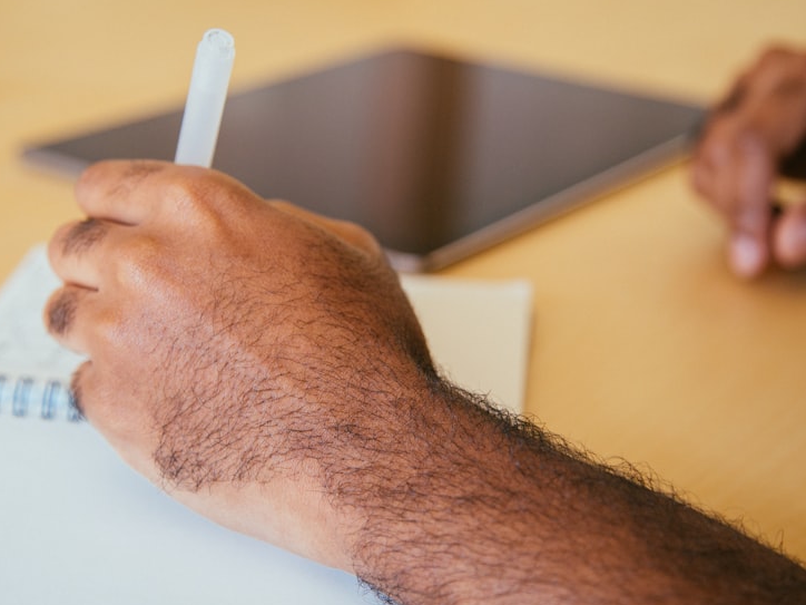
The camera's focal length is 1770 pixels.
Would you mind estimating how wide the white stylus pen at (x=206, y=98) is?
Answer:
About 1.1 centimeters.
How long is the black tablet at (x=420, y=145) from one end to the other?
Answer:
About 28.4 centimeters.
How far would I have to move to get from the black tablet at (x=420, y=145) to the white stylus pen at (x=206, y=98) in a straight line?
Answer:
About 26.5 centimeters.
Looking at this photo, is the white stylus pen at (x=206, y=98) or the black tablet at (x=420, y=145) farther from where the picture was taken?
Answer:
The black tablet.
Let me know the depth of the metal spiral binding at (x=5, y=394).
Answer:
About 54.4 centimeters.
